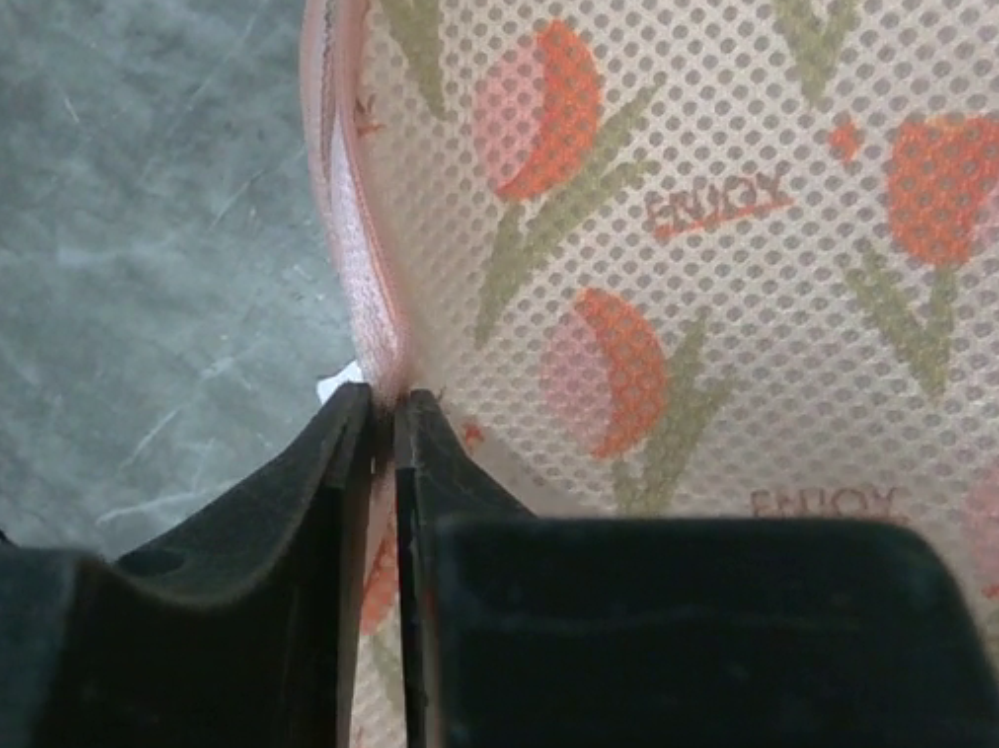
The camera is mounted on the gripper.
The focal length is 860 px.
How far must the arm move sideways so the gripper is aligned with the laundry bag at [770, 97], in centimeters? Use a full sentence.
In the left-right direction, the laundry bag at [770, 97] is displaced from the claw by 6.1 cm to the right.
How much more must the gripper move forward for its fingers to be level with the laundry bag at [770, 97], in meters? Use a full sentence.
For the fingertips to be even with the laundry bag at [770, 97], the arm must advance 0.030 m.
